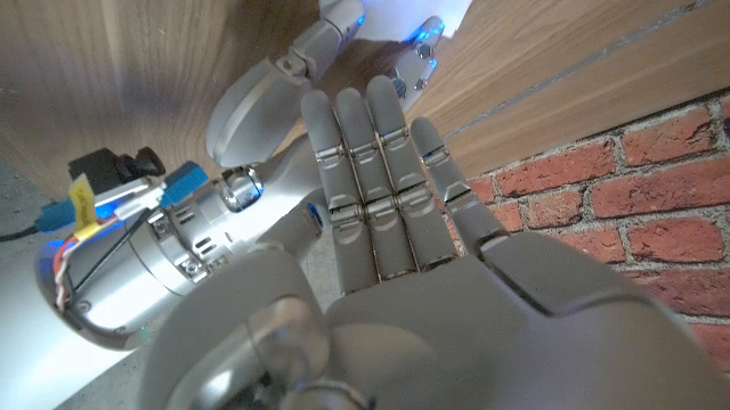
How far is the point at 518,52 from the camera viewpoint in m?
0.224

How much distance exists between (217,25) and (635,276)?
60.2 cm

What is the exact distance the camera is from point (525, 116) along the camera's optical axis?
342 mm

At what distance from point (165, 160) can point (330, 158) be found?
0.317 m

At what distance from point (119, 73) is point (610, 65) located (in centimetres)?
44.4

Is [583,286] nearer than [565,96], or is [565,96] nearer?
[583,286]

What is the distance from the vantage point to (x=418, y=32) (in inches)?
7.38

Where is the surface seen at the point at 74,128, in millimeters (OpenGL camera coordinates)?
(-275, 74, -245)

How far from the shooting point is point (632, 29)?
0.215 metres

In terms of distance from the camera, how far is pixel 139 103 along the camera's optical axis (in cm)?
22.5

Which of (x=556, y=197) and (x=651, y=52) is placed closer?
(x=651, y=52)

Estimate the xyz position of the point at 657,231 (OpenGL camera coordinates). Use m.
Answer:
(0.440, -0.027, -0.375)

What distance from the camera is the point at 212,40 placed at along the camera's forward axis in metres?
0.177

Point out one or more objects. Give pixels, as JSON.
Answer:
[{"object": "label", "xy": [412, 14]}]

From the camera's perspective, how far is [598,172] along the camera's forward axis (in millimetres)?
430

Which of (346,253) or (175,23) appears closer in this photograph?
(346,253)

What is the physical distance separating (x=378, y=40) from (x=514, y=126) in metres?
0.272

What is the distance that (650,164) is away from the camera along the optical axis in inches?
15.10
